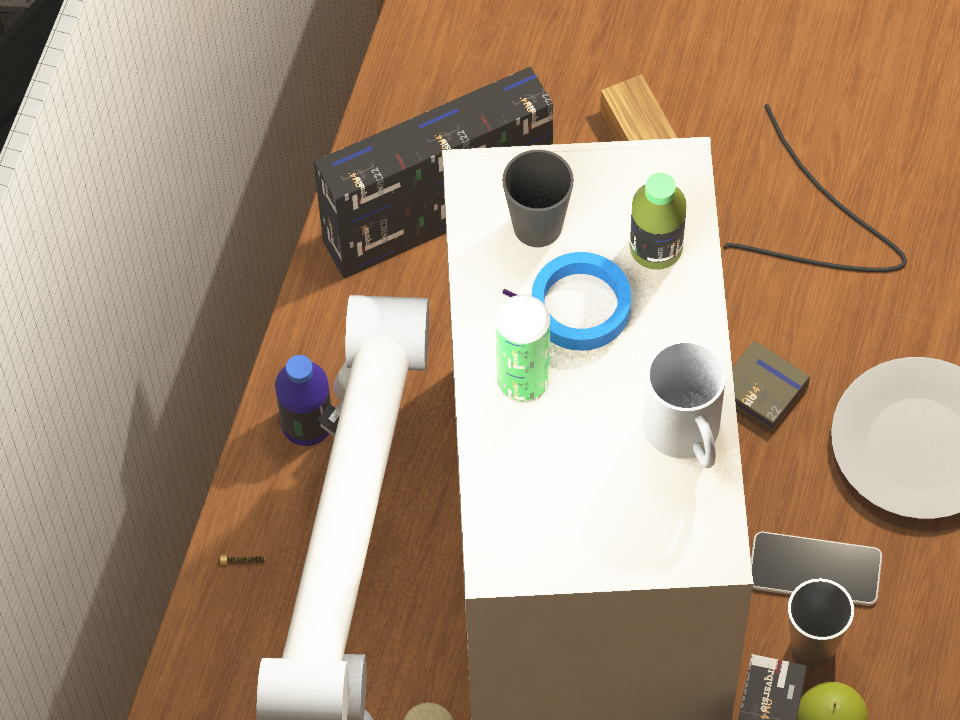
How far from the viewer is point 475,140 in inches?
145.65

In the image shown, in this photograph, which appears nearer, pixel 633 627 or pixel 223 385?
pixel 633 627

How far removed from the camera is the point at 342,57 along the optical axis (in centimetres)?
468.6

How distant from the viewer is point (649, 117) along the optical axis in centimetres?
386.5

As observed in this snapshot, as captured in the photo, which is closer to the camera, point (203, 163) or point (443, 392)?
point (443, 392)

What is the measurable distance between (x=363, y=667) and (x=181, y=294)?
847 millimetres

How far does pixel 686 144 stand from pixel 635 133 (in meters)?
0.54

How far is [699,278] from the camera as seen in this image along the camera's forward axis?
3.25 meters

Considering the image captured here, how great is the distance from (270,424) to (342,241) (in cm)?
23.2

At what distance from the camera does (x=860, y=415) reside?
372.4 cm

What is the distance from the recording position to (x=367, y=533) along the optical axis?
322.6cm

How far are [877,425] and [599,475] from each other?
67.7 centimetres

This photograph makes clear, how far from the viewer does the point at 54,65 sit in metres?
3.29

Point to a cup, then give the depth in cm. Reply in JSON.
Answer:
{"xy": [537, 195], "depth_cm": 326.9}

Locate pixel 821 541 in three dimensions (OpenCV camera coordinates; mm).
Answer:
(393, 209, 3654)

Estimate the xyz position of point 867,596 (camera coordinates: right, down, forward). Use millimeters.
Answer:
(442, 270, 3622)

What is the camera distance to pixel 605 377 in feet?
10.48

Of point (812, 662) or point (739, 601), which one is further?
point (812, 662)
